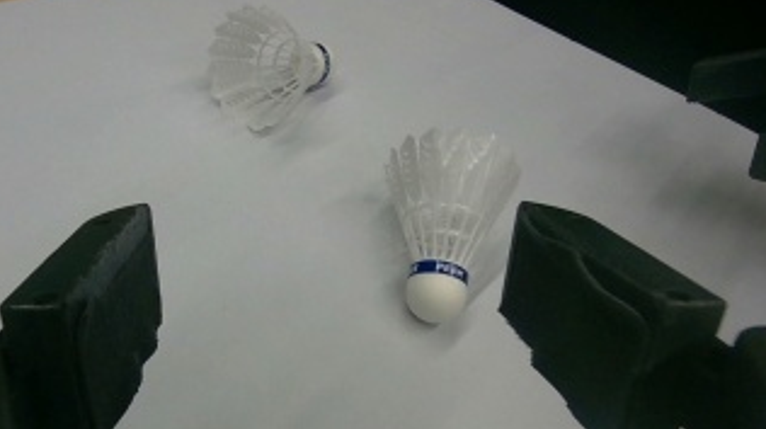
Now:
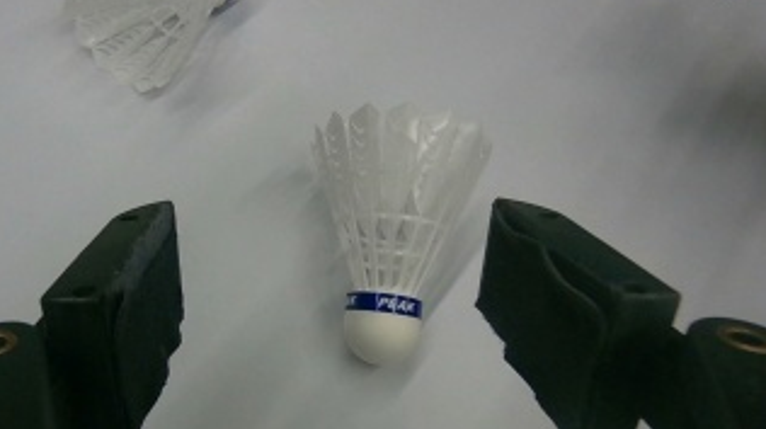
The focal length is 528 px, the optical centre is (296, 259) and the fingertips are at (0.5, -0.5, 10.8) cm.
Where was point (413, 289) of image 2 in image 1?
[463, 262]
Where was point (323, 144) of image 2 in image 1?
[397, 160]
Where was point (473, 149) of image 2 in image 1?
[508, 167]
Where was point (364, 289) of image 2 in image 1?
[425, 258]
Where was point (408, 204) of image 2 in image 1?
[461, 199]
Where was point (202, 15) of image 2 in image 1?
[301, 89]
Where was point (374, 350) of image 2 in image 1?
[430, 307]
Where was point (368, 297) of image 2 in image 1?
[429, 263]
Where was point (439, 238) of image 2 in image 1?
[482, 230]
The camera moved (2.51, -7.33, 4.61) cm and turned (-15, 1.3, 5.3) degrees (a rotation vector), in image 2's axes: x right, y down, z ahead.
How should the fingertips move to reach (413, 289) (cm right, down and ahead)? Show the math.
Match in image 1: (463, 262)
Lens distortion: small
With the camera's turn undone = (463, 262) rotated by (15, -1.3, -5.3) degrees = (449, 106)
Shift in y = 106 - 289 = -183 px
Pixels from centre = 106 - 259 = -153 px
Depth = (focal length * move down - pixels from centre * move ahead) / shift = (528 * (-7.33) - (-153) * 4.61) / (-183) = (-3870.24 - (-705.33)) / (-183) = -3164.91 / (-183) = 17.3 cm
Right of the camera = (x - centre x) * depth / focal length = (413 - 296) * 17.3 / 528 = 3.8 cm
Down from the camera = (y - centre y) * depth / focal length = (289 - 259) * 17.3 / 528 = 1.0 cm
Offset = (right, down, depth) - fingertips = (3.8, 1.0, 17.3) - (0.5, -0.5, 10.8) = (3.3, 1.5, 6.5) cm
Would closing now pinch that exact spot? no
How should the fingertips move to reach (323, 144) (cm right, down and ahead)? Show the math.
Match in image 1: (397, 160)
Lens distortion: small
With the camera's turn undone = (397, 160) rotated by (15, -1.3, -5.3) degrees = (376, -3)
Shift in y = -3 - 144 = -147 px
Pixels from centre = -3 - 259 = -262 px
Depth = (focal length * move down - pixels from centre * move ahead) / shift = (528 * (-7.33) - (-262) * 4.61) / (-147) = (-3870.24 - (-1207.82)) / (-147) = -2662.42 / (-147) = 18.1 cm
Right of the camera = (x - centre x) * depth / focal length = (323 - 296) * 18.1 / 528 = 0.9 cm
Down from the camera = (y - centre y) * depth / focal length = (144 - 259) * 18.1 / 528 = -3.9 cm
Offset = (right, down, depth) - fingertips = (0.9, -3.9, 18.1) - (0.5, -0.5, 10.8) = (0.4, -3.4, 7.3) cm
Would closing now pinch that exact spot? no
